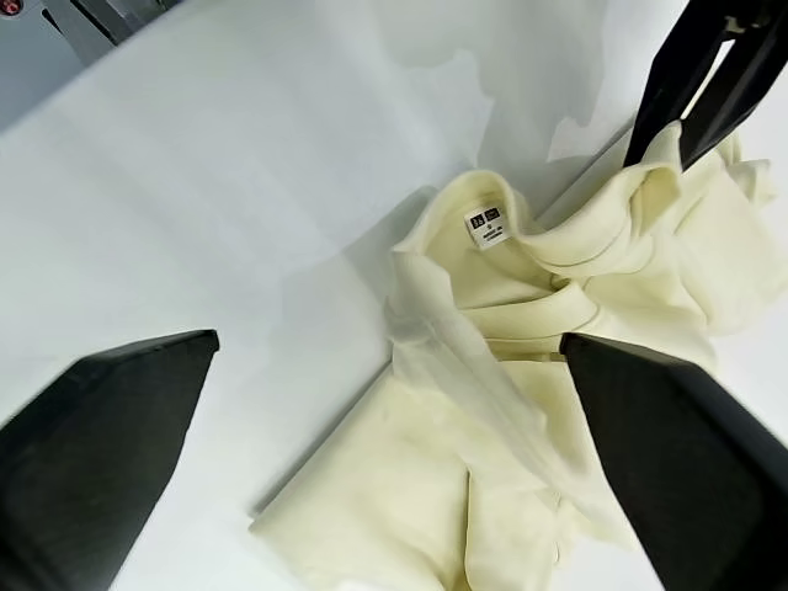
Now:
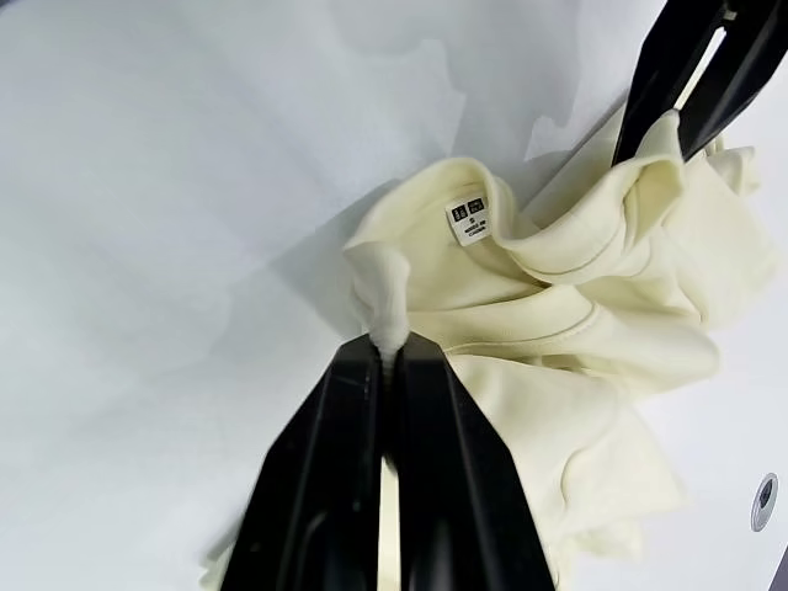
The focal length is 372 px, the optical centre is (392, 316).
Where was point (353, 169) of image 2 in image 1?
[390, 173]
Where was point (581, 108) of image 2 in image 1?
[605, 110]
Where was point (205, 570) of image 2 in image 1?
[251, 520]
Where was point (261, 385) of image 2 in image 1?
[306, 364]
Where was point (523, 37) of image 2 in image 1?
[551, 44]
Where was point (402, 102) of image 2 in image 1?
[435, 111]
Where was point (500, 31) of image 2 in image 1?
[529, 39]
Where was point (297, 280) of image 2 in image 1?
[338, 273]
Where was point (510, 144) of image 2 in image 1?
[534, 147]
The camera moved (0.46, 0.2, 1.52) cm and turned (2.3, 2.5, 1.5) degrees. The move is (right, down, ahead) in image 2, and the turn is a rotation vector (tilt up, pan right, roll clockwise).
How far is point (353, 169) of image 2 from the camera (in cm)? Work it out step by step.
In image 1: (390, 173)
Lens distortion: small
Without the rotation = (390, 173) rotated by (-2.3, -2.5, -1.5) degrees = (370, 190)
Disparity in y = 190 - 169 = 21 px
Pixels from centre = 190 - 316 = -126 px
Depth = (focal length × move down - pixels from centre × move ahead) / disparity = (372 × 0.2 - (-126) × 1.52) / 21 = (74.4 - (-191.52)) / 21 = 265.92 / 21 = 12.7 cm
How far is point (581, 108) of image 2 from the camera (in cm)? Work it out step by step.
In image 1: (605, 110)
Lens distortion: small
Without the rotation = (605, 110) rotated by (-2.3, -2.5, -1.5) degrees = (575, 128)
Disparity in y = 128 - 108 = 20 px
Pixels from centre = 128 - 316 = -188 px
Depth = (focal length × move down - pixels from centre × move ahead) / disparity = (372 × 0.2 - (-188) × 1.52) / 20 = (74.4 - (-285.76)) / 20 = 360.16 / 20 = 18.0 cm
